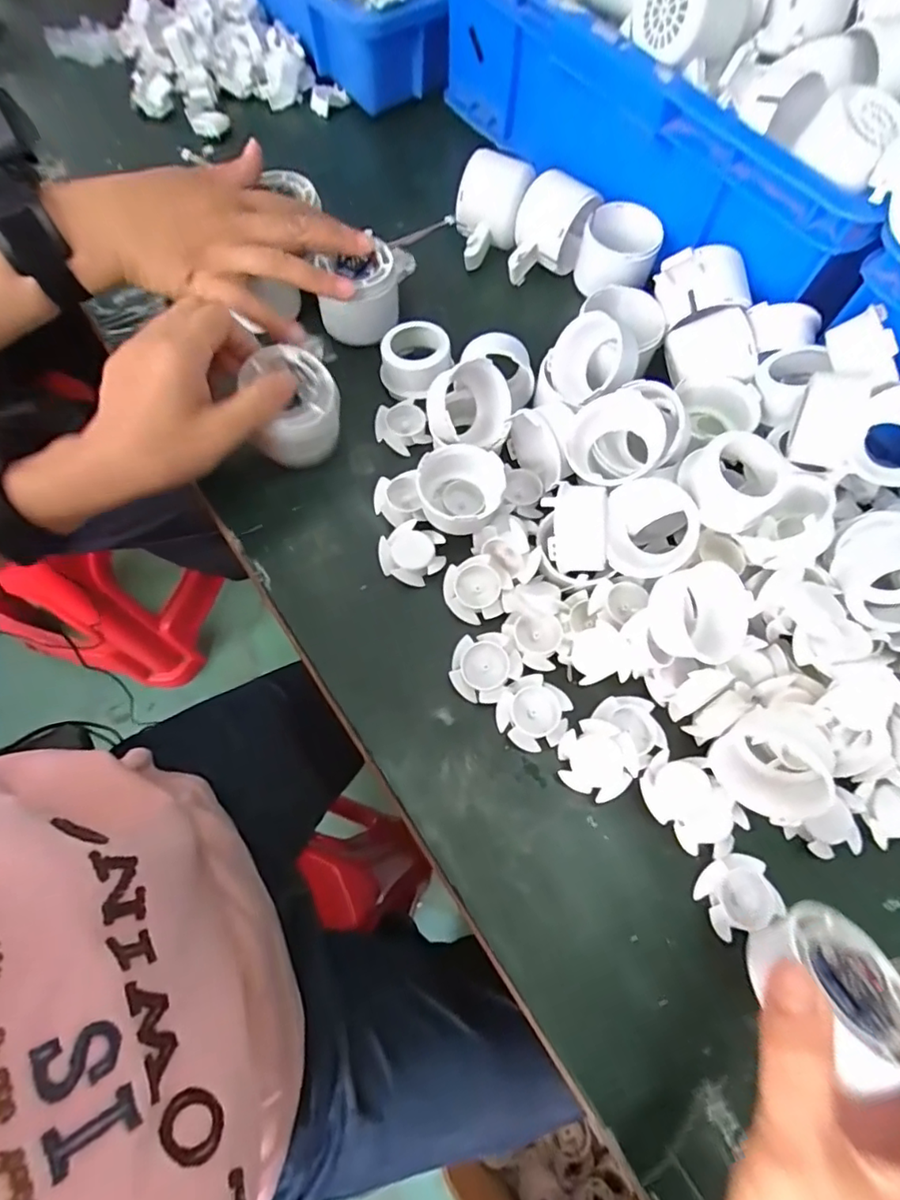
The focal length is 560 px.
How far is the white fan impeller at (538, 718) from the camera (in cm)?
32.1
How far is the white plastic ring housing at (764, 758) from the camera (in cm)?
29.4
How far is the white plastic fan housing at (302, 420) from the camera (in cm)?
36.3
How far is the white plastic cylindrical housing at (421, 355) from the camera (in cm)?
40.7
